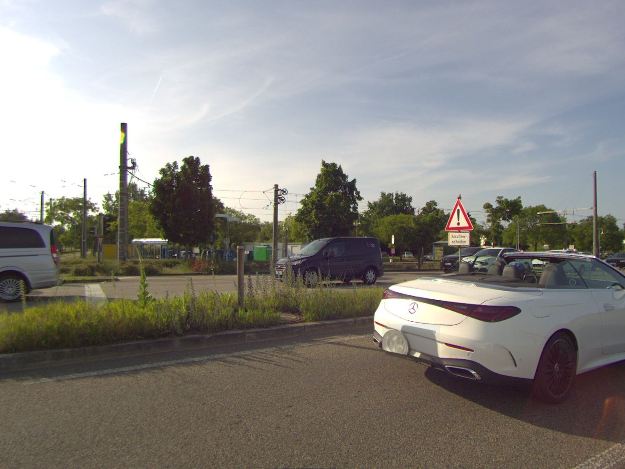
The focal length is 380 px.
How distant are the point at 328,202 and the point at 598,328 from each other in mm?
22447

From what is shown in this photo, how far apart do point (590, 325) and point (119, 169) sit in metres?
29.9

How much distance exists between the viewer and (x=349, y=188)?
31946 millimetres

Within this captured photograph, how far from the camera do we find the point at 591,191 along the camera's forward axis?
51152 mm

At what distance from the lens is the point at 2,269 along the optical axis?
9055 mm

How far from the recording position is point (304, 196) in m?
27.5

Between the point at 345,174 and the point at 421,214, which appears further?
the point at 421,214

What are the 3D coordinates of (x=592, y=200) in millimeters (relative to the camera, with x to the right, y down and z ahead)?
(36958, -4332, 51131)

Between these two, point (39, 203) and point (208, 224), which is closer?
point (208, 224)

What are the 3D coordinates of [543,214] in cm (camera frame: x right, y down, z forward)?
(3960, -327, 6621)

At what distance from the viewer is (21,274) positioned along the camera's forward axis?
9262mm

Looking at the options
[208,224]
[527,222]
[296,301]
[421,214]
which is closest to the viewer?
[296,301]

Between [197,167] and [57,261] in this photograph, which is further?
[197,167]

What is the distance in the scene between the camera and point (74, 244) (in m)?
10.6

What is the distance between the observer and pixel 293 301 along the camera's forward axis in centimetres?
691

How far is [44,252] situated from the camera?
9551 millimetres

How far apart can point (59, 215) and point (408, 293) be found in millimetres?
62420

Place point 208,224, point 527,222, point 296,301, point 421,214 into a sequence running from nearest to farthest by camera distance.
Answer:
1. point 296,301
2. point 208,224
3. point 421,214
4. point 527,222

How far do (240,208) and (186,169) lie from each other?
37.5 metres

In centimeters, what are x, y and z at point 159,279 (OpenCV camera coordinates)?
(-654, 185, 1642)

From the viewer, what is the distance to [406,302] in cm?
310

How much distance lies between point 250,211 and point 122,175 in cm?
3930

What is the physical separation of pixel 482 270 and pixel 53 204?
203 ft
